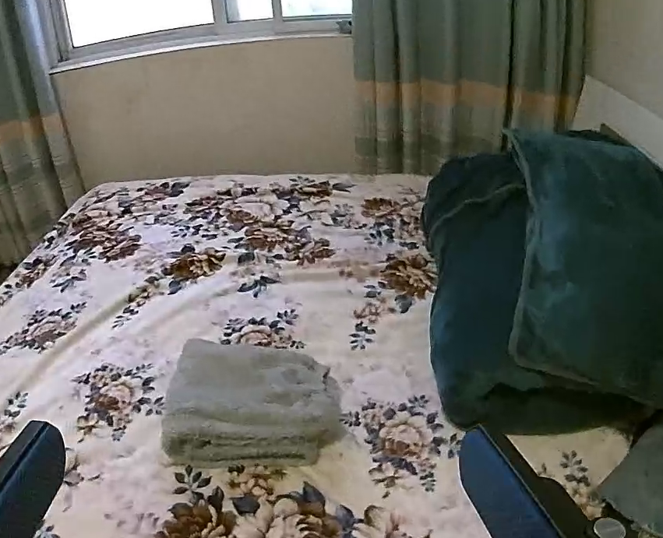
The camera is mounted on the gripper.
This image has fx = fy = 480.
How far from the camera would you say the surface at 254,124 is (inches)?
75.7
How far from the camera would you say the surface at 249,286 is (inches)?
48.9
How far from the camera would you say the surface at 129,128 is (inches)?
77.0
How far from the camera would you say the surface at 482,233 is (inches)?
38.5
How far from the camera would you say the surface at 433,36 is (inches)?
63.1
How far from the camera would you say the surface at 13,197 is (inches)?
79.1
